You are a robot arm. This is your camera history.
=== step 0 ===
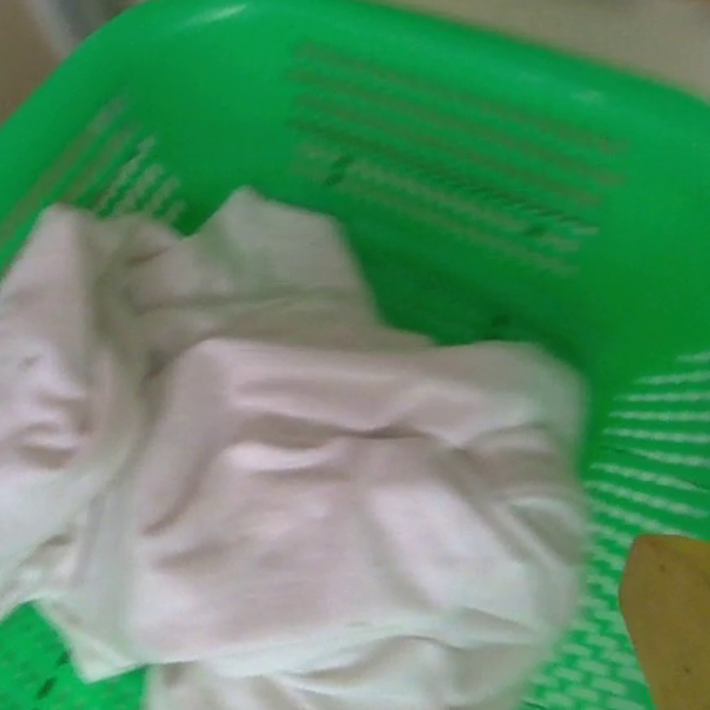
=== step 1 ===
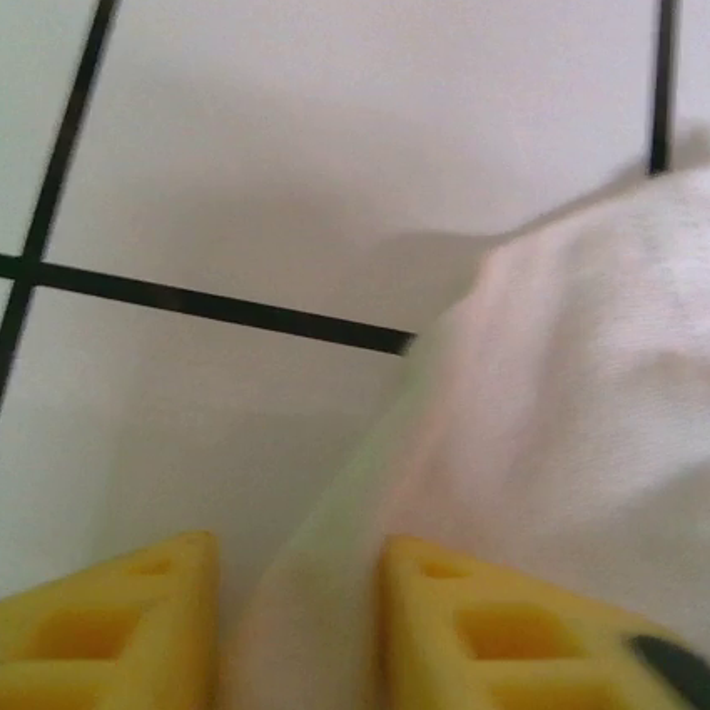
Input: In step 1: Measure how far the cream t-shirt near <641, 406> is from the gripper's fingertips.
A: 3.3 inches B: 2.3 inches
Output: B: 2.3 inches
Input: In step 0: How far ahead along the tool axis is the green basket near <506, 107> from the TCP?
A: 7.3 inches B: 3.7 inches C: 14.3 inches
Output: A: 7.3 inches
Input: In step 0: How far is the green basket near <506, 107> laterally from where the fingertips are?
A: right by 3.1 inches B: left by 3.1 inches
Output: A: right by 3.1 inches
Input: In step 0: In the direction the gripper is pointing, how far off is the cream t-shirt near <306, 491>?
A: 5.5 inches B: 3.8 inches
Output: B: 3.8 inches
